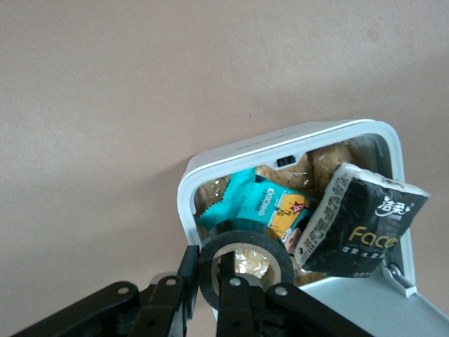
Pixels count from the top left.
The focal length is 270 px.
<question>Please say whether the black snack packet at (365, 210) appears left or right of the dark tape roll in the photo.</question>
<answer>Right</answer>
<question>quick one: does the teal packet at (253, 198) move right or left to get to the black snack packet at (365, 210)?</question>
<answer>Right</answer>
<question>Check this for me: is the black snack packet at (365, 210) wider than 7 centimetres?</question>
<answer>No</answer>
